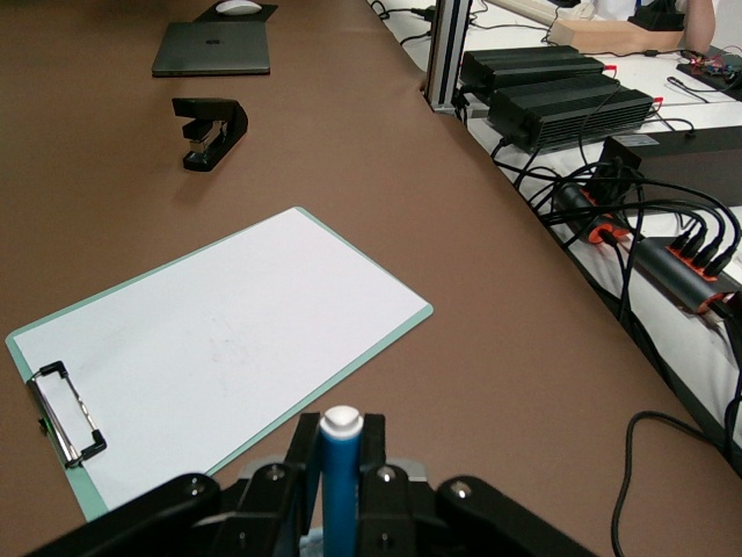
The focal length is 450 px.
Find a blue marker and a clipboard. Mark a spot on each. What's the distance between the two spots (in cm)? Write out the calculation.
Blue marker: at (341, 424), depth ≈ 14.5 cm
Clipboard: at (191, 359), depth ≈ 37.3 cm
Difference across the image ≈ 14.3 cm
Depth difference = 37.3 − 14.5 = 22.8 cm
Total distance = √(difference across the image² + depth difference²) = √(14.3² + 22.8²) = 26.9 cm
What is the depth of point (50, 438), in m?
0.32
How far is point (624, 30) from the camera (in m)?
1.07
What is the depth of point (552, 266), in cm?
48.9
